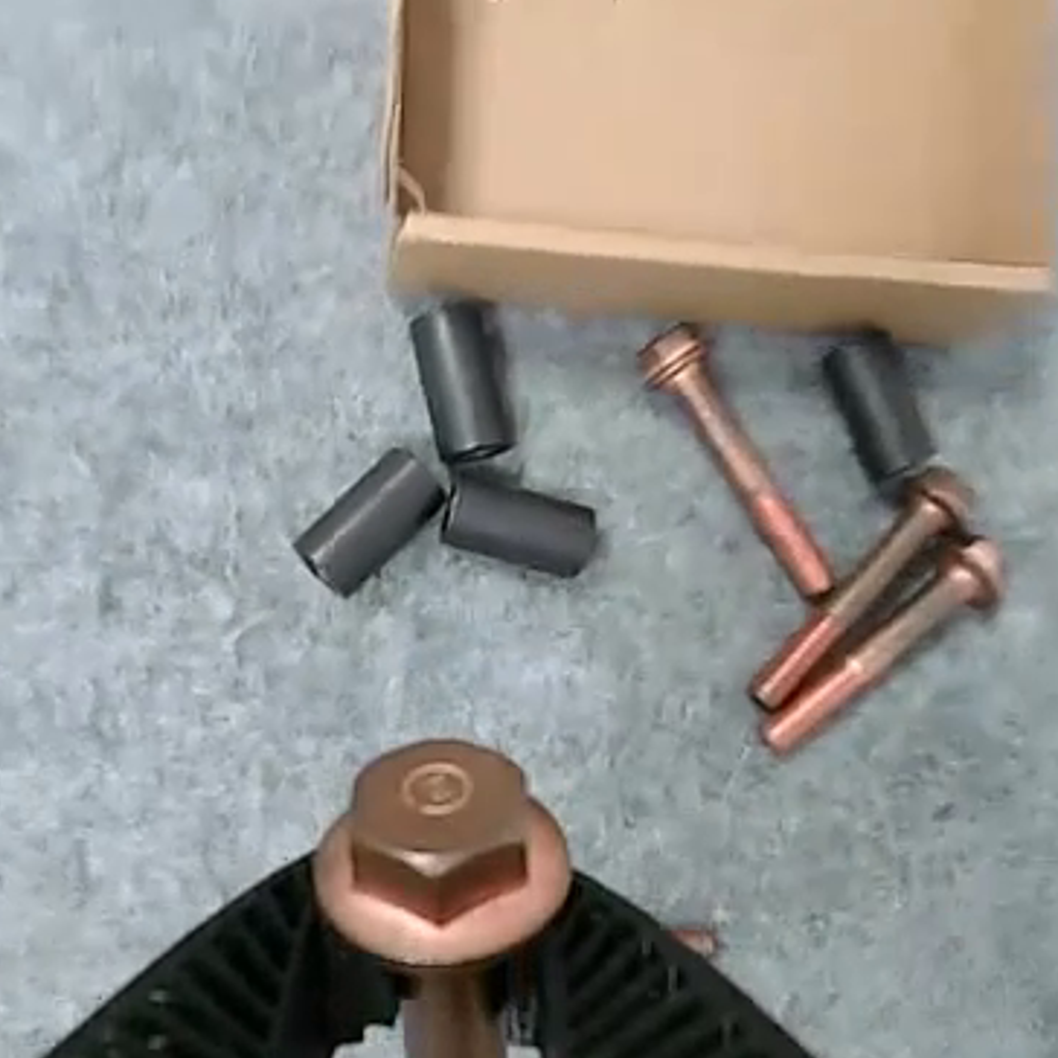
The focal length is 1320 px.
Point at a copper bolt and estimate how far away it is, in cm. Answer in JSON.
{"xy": [672, 361], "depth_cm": 31.9}
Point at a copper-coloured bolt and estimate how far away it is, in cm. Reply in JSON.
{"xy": [969, 579], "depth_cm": 32.4}
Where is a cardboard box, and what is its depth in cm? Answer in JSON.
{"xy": [789, 152], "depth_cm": 33.3}
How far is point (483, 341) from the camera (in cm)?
31.4
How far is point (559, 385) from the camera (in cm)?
33.4
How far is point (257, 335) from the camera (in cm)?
32.4
